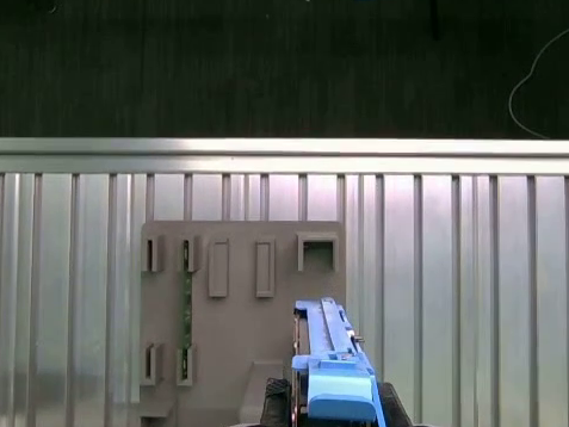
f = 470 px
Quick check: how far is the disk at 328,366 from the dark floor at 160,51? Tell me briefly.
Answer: Around 135 cm.
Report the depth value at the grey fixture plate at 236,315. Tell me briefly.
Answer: Maybe 48 cm.
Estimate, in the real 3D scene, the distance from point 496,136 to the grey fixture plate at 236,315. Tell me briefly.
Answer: Just about 110 cm.
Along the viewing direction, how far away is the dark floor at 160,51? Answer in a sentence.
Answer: It's roughly 134 cm from the lens.
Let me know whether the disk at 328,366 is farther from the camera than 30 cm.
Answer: no
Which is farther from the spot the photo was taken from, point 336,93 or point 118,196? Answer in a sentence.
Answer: Point 336,93 sits farther back.
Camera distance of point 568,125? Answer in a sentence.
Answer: I'd estimate 130 cm.
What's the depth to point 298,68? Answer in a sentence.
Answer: Point 298,68 sits about 132 cm away.
